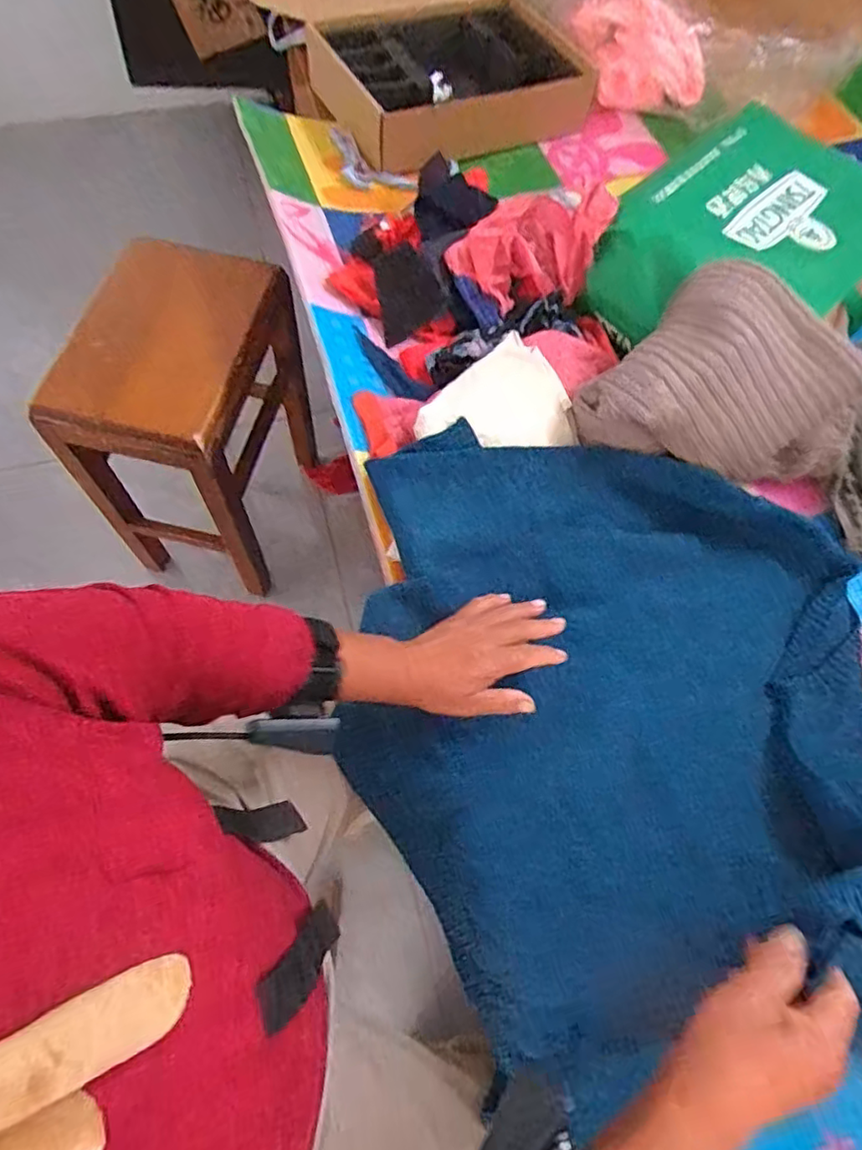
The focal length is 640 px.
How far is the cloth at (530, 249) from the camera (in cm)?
77.3
